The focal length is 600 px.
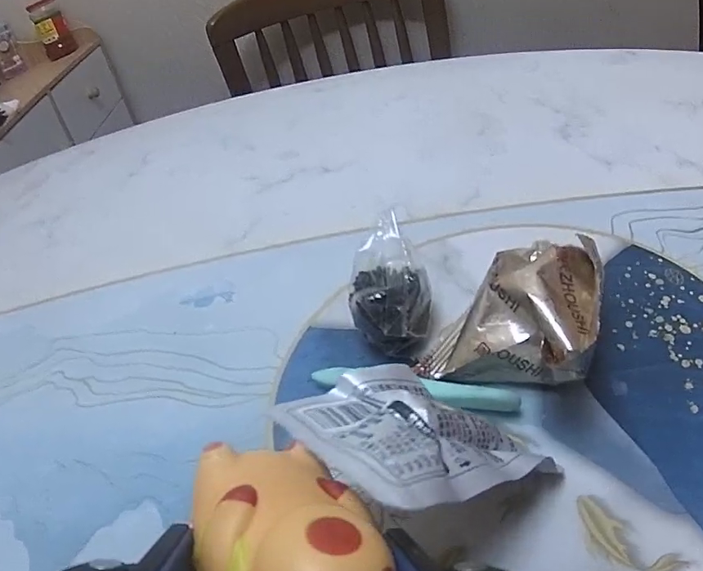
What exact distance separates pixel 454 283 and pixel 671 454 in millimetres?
148

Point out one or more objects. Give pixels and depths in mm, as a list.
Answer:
- spotted tan squeeze toy (297, 567): 108 mm
- marbled desk (223, 167): 502 mm
- seed bag (391, 297): 276 mm
- crumpled foil wrapper (534, 322): 240 mm
- mint pen (476, 397): 250 mm
- grey printed sachet (411, 444): 202 mm

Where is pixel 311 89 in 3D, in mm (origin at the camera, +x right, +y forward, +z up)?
(-37, 604, 203)

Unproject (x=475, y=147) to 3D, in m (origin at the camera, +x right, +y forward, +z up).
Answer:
(0.093, 0.446, 0.106)

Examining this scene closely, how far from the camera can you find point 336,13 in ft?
3.692

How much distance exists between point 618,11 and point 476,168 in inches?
40.17

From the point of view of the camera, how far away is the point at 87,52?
107.2cm

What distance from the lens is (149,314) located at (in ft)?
1.182

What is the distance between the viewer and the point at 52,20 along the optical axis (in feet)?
3.414

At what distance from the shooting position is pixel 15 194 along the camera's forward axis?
1.946 feet

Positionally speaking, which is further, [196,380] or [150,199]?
[150,199]

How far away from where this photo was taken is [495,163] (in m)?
0.422

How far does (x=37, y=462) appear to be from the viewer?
0.916 feet

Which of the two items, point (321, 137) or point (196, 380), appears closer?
point (196, 380)

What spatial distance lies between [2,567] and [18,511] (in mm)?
32

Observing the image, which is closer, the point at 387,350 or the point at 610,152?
the point at 387,350

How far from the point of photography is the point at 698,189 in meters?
0.364

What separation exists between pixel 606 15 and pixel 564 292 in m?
1.188
